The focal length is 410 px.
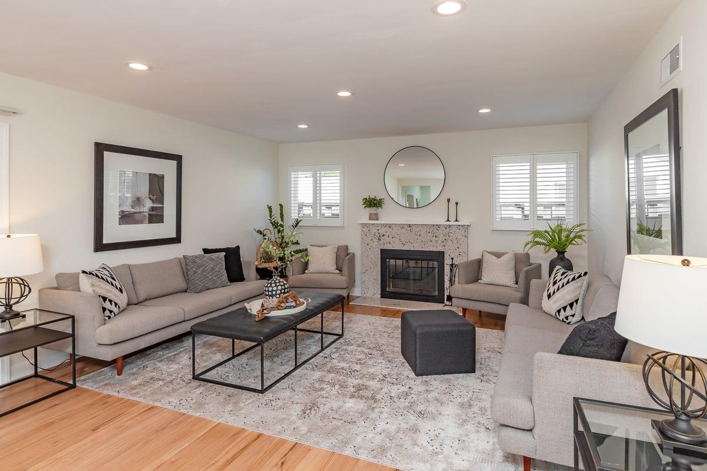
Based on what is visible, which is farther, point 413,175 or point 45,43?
point 413,175

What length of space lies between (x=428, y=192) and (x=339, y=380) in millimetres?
3629

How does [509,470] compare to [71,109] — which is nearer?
[509,470]

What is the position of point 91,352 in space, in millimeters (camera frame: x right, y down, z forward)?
(-2115, 942, 3330)

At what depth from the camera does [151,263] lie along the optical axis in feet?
14.8

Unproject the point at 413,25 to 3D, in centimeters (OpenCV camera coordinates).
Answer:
(37, -128, 251)

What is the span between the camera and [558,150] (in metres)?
5.54

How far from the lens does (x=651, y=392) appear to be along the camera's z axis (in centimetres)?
151

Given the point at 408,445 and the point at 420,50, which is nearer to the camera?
the point at 408,445

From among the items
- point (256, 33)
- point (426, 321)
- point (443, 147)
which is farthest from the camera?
point (443, 147)

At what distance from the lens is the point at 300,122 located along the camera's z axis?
209 inches

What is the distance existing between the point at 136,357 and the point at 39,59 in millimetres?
2622

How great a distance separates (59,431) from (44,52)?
259 cm

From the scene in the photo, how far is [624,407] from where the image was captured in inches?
64.8

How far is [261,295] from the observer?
5.21 m

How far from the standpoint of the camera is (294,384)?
3299 mm

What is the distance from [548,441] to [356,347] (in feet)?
7.96

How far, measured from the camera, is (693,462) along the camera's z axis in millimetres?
1341

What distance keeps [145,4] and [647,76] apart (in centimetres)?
327

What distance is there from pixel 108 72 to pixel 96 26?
0.95 meters

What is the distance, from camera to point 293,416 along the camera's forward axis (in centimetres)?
280

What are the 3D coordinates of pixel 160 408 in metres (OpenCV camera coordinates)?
(-1.36, 1.22, 2.91)

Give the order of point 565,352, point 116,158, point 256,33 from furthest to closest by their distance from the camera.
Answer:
point 116,158 > point 256,33 > point 565,352
